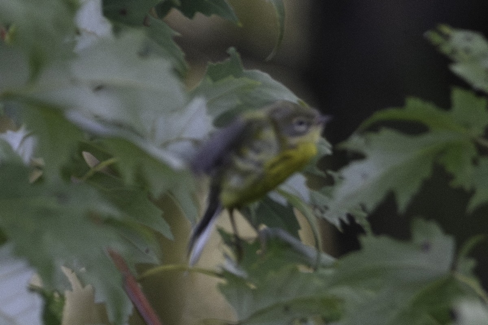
Query: How far away from the viewer does the green leaf at pixel (395,168) sit?
Result: Close to 56.2 centimeters.
Query: please estimate depth for the point at (238,165)
Result: It's roughly 59.2 centimeters from the lens.
Query: Between the bird and the point at (28,1), which is at greater depth?
Result: The bird, by depth.
